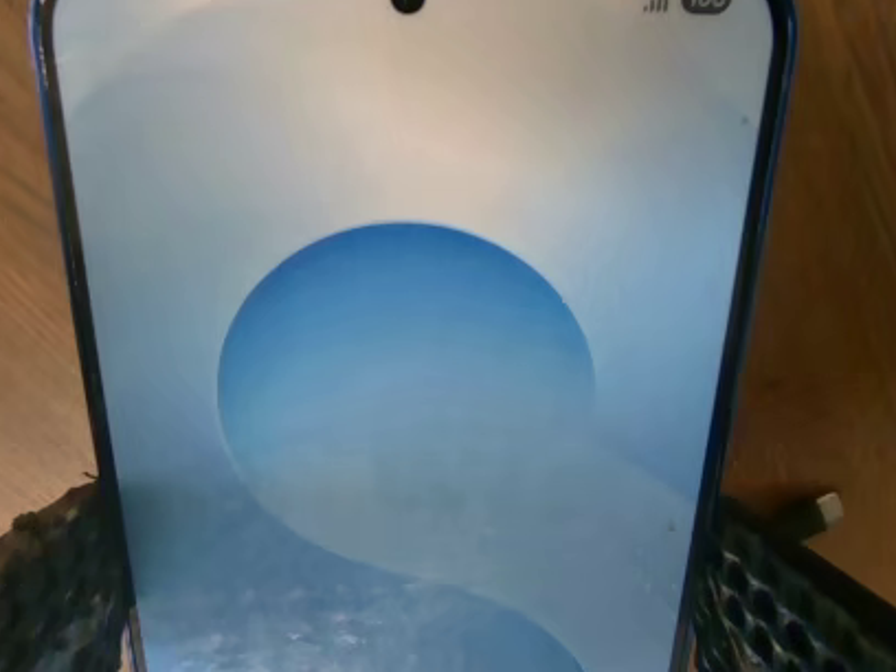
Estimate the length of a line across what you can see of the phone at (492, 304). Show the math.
True span ≈ 7.4 cm
Opposite edges: (73, 304), (749, 304)
Apparent span = 749 - 73 = 676 px
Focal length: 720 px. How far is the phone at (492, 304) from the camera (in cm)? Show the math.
Distance = focal length · true span / apparent span = 720 · 7.4 / 676 = 7.9 cm
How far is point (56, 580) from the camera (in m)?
0.075
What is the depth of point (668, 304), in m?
0.076
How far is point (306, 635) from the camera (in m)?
0.091
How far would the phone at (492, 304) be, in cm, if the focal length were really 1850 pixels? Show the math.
Distance = focal length · true span / apparent span = 1850 · 7.4 / 676 = 20.3 cm
